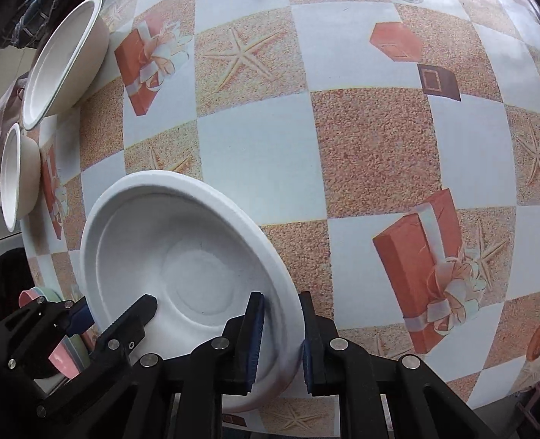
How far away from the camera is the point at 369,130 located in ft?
0.41

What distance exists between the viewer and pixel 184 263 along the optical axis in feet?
0.51

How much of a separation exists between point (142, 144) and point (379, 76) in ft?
0.58

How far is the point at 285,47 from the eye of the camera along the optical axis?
0.415ft

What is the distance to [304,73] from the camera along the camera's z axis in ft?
0.42

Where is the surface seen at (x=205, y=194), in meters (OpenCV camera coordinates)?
(-0.028, -0.011, 0.099)

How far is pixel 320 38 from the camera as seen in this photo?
12.0 centimetres

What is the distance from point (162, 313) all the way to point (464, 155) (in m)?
0.23

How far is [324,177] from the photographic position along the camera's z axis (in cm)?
13.3

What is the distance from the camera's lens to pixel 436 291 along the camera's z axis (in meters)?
0.12

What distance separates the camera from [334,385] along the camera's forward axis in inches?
2.40

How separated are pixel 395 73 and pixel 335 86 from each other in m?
0.04

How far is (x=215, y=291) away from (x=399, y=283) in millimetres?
124

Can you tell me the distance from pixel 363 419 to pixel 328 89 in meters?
0.16

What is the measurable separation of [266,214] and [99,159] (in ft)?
0.57

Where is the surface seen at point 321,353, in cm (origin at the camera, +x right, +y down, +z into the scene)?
(1.9, 4.9, 7.4)

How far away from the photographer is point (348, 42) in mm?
116

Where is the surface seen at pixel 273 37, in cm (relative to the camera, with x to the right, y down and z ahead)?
(0.1, -12.7, 12.7)
